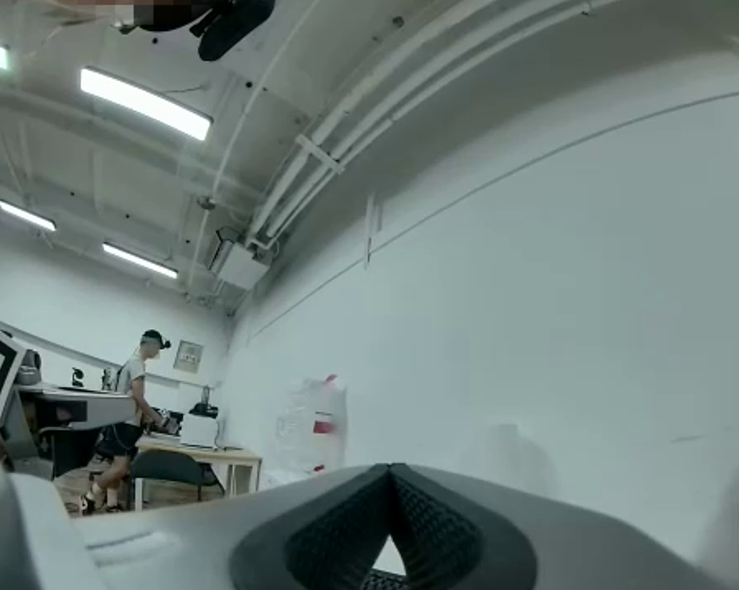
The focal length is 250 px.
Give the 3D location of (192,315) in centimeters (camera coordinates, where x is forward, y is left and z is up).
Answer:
(464.1, 367.0, -31.6)

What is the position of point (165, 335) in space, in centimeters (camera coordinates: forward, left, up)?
(418.9, 402.6, -64.9)

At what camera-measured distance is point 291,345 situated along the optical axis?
2.111 meters

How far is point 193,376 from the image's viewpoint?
14.174 ft

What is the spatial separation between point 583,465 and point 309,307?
2.002 m

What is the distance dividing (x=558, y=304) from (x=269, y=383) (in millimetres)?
2348

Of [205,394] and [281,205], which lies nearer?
[281,205]

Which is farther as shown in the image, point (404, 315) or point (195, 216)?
point (195, 216)

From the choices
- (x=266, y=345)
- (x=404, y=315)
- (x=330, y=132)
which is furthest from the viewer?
(x=266, y=345)

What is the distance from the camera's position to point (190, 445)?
1.667 m

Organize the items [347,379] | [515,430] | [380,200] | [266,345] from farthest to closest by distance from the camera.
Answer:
[266,345] → [380,200] → [347,379] → [515,430]

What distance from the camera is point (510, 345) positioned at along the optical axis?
2.338 feet

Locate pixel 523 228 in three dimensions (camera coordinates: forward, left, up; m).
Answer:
(0.848, -0.575, 0.271)

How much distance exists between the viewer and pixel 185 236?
11.713 ft

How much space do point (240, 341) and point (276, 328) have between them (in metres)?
1.866

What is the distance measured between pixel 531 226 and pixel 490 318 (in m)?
0.389

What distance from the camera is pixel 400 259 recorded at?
4.463 feet

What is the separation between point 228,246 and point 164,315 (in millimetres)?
2872

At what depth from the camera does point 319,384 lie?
1214mm

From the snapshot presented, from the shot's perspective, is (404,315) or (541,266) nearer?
(541,266)

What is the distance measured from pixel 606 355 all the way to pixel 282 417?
4.250ft

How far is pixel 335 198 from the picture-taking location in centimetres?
271.4

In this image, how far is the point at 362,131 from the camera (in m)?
1.509
